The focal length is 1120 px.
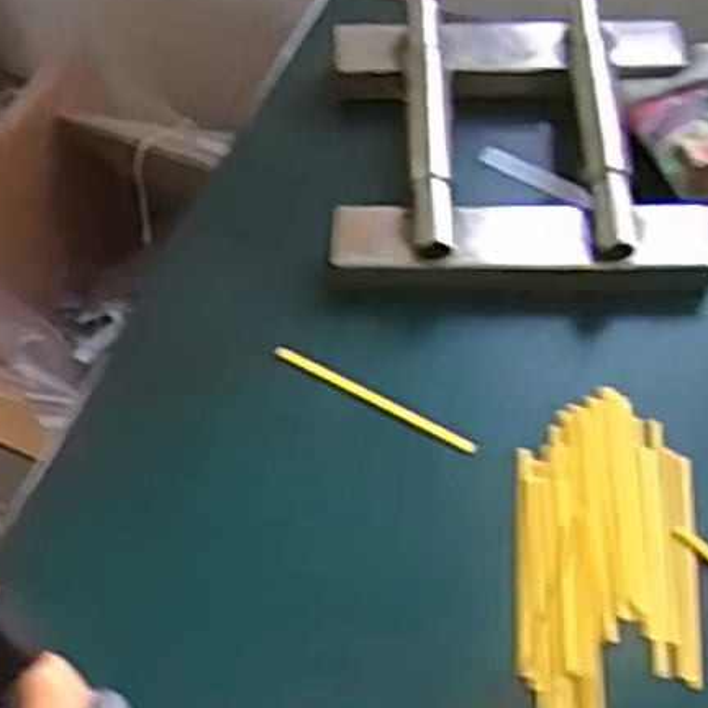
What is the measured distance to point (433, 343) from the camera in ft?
1.92

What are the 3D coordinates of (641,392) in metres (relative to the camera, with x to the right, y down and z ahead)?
(0.147, 0.020, 0.583)

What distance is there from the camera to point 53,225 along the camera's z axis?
111.8cm

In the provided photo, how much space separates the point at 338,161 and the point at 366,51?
0.292 feet

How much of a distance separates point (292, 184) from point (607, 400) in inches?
7.84

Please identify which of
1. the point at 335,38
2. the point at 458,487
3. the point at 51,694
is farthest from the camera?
the point at 335,38

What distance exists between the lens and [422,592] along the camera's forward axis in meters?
0.49

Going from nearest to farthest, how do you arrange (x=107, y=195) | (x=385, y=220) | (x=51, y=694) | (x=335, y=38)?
1. (x=51, y=694)
2. (x=385, y=220)
3. (x=335, y=38)
4. (x=107, y=195)

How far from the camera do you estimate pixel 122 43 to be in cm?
154.8

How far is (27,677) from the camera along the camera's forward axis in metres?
0.28

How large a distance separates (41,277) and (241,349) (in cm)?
63.4

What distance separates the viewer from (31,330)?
3.525 ft

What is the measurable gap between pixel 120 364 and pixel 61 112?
0.63 m

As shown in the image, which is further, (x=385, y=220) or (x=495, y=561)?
(x=385, y=220)

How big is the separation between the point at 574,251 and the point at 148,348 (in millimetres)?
221

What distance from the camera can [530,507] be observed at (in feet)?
1.72

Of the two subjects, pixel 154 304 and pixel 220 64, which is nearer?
pixel 154 304

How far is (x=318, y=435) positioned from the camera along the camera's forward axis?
534mm

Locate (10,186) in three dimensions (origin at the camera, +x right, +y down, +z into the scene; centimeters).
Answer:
(-34.1, -16.7, 109.0)

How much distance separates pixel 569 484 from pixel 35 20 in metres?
1.21

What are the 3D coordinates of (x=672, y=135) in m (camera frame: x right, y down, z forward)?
(0.168, -0.116, 0.604)

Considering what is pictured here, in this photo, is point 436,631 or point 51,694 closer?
point 51,694

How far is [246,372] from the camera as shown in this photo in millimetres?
552
